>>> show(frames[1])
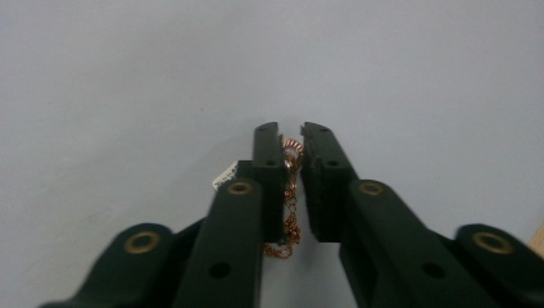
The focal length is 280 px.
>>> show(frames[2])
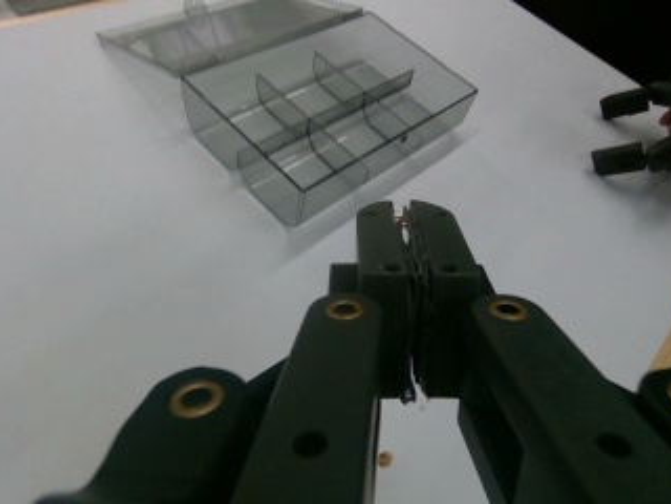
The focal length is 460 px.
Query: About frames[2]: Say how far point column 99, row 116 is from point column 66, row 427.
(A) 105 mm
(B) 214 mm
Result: B
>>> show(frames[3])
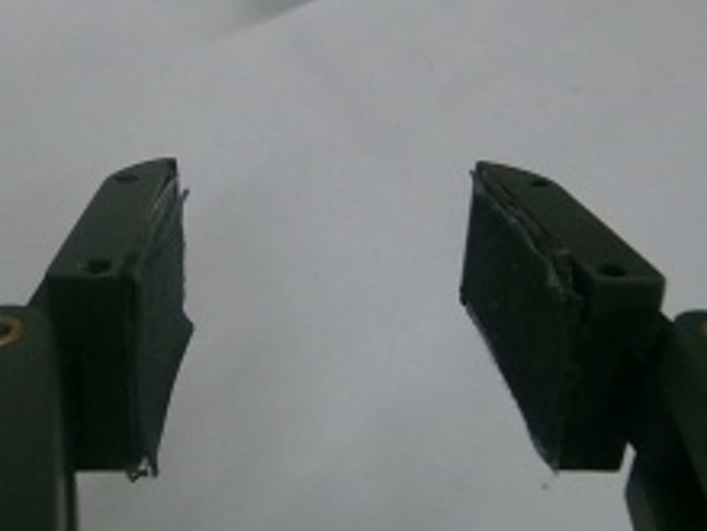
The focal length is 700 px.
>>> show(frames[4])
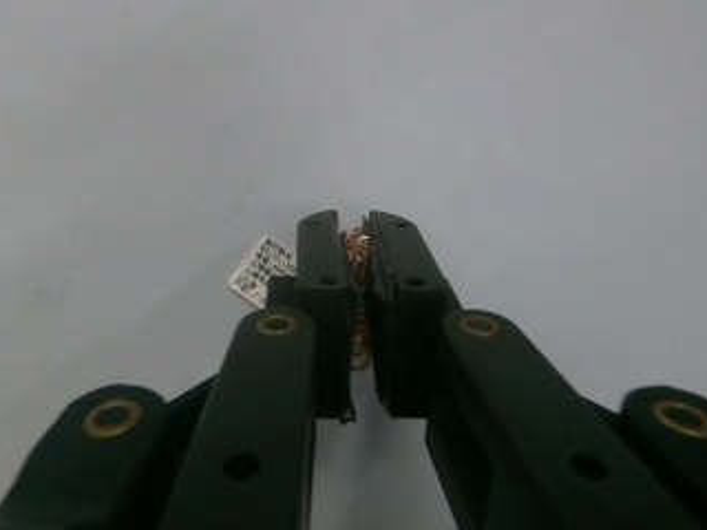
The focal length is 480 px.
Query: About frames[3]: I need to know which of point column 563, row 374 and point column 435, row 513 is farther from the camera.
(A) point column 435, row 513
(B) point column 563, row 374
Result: A
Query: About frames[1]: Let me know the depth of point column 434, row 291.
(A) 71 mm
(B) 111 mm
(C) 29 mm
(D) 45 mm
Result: D
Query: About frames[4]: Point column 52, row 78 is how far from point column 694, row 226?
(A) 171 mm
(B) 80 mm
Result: A
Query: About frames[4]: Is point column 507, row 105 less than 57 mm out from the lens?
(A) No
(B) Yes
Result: A
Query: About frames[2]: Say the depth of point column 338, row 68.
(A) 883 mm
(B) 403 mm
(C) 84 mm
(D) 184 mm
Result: B
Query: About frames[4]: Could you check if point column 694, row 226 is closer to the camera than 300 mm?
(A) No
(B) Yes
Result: B
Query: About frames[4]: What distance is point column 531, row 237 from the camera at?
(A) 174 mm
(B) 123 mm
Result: B
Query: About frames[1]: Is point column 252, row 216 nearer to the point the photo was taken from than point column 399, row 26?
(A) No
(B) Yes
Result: B
